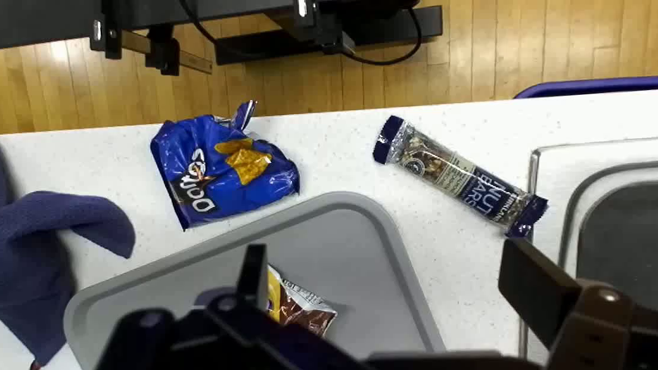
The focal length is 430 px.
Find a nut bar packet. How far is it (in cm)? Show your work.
Position in the image: (456, 179)
Opposite edges: (379, 134), (535, 222)
Size in pixels = sqrt((535 - 379)^2 + (222 - 134)^2) = 179 px
Physical size ≈ 16.1 cm
Depth = focal length * physical size / size in pixels = 430 * 16.1 / 179 = 38.7 cm
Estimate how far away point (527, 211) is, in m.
0.390
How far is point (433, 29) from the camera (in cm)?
111.0
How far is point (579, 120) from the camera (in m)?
0.380
